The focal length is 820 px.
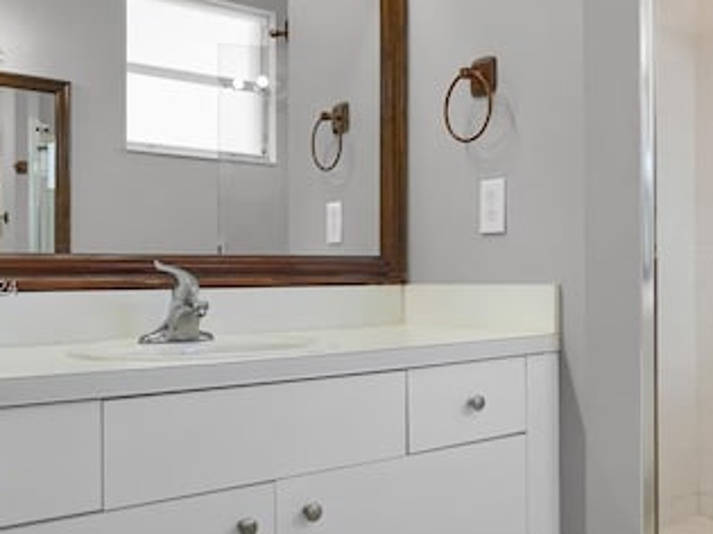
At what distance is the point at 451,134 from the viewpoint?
2.06m

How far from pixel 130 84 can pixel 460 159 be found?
2.58 feet

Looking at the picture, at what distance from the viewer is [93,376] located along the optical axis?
1.24 m

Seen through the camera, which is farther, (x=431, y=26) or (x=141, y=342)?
(x=431, y=26)

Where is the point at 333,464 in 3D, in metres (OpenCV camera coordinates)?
(-0.04, 0.35, 1.46)

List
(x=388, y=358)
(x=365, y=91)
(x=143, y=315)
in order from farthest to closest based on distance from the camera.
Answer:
(x=365, y=91), (x=143, y=315), (x=388, y=358)

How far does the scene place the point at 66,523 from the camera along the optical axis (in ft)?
3.96

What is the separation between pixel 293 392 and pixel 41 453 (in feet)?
1.32

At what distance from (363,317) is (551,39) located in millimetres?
841

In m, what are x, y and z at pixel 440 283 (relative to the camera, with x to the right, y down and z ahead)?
(0.22, 0.04, 2.11)

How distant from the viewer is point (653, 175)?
1712 millimetres

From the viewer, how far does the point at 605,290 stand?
171cm

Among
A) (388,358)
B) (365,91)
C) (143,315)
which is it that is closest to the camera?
(388,358)

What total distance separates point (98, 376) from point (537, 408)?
3.06 ft

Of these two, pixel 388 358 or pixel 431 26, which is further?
pixel 431 26

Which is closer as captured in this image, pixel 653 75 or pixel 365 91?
pixel 653 75

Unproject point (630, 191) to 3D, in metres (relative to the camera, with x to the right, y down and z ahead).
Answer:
(0.59, -0.16, 1.69)

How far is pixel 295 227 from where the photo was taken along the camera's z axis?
2.09 metres

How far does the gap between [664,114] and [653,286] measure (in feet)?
2.93

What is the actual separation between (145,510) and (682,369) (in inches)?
71.4

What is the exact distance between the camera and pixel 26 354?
1589mm

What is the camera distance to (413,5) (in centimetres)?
220

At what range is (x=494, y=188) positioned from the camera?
1932 millimetres
